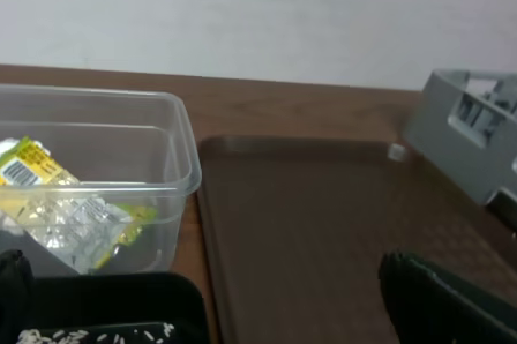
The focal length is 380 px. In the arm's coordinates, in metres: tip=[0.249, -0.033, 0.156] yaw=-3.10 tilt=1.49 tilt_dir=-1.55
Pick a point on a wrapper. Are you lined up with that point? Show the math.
Wrapper: pixel (52, 200)
Going straight down, the gripper lands: below the picture
Offset right in the picture ≈ -0.079 m
Offset up in the picture ≈ 0.107 m
Picture right, in the arm's axes = (cos(yaw), sin(yaw)) = (cos(-3.10), sin(-3.10)) = (-0.999, -0.042)
Picture up, in the arm's axes = (-sin(yaw), cos(yaw)) = (0.042, -0.999)
Move = offset right × picture right + offset up × picture up = -0.079 × (-0.999, -0.042) + 0.107 × (0.042, -0.999) = (0.083, -0.104) m
Target = tip + move = (0.249, -0.033) + (0.083, -0.104) = (0.332, -0.137) m
Length of the move = √(0.083² + (-0.104)²) = 0.133 m
Lined up (within 0.02 m)? 0.133 ≥ 0.02, so no
